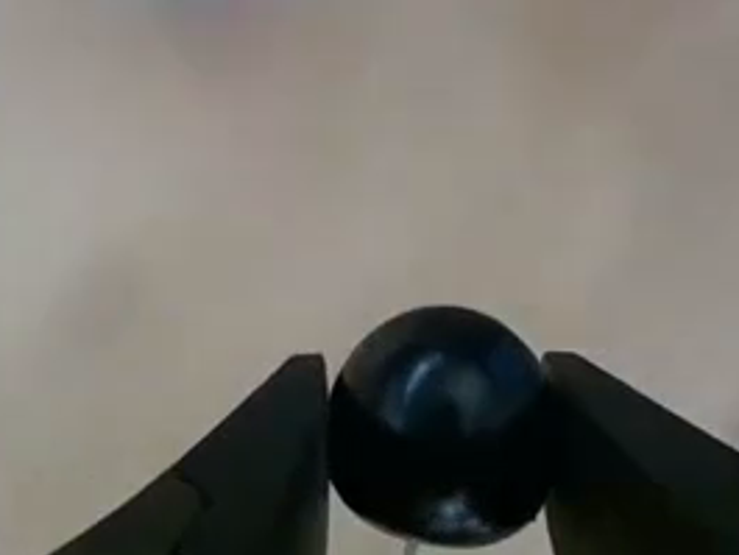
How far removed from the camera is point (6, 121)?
0.205 meters

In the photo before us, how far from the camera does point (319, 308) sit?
22.2 centimetres

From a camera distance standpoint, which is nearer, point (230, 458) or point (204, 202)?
point (230, 458)

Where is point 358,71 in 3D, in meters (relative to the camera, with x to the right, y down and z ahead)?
(-0.003, -0.052, 0.225)

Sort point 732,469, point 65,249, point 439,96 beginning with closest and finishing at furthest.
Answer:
1. point 732,469
2. point 65,249
3. point 439,96

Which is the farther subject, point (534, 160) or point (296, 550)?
point (534, 160)

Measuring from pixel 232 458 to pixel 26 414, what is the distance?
0.483 feet

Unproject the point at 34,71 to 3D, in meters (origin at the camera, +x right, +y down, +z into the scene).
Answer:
(-0.079, -0.049, 0.206)

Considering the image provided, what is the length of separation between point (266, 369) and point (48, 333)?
5.2 cm

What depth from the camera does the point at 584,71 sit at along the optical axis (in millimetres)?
240

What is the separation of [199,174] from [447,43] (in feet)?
0.236

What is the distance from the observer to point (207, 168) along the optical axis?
0.216 metres

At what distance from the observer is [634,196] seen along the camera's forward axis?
0.243 metres

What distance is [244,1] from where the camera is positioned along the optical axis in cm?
21.8

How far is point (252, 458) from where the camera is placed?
0.076m

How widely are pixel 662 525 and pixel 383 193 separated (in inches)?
6.42

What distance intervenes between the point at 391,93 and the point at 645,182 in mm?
73

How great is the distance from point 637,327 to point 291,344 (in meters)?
0.092

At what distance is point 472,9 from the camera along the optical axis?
0.232 meters

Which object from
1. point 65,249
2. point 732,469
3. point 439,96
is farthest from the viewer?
point 439,96

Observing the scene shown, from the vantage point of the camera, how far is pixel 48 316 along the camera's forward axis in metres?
0.207

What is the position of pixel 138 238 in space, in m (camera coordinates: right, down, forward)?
(-0.055, -0.009, 0.212)
